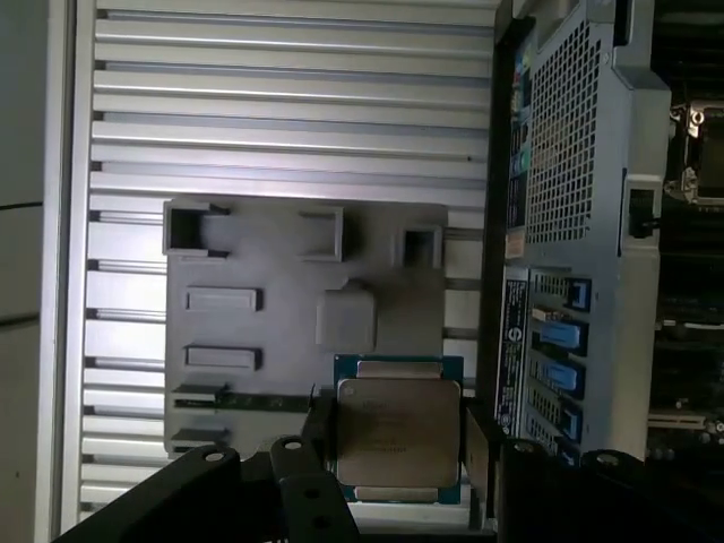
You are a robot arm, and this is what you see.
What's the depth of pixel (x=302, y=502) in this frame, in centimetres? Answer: 8.6 cm.
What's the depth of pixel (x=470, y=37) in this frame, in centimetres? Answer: 34.7 cm.
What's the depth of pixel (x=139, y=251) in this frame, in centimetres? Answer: 35.8 cm.
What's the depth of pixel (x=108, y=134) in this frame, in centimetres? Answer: 35.5 cm.
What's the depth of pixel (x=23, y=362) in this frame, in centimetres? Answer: 121.8 cm.
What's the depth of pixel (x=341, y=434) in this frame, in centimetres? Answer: 15.6 cm.
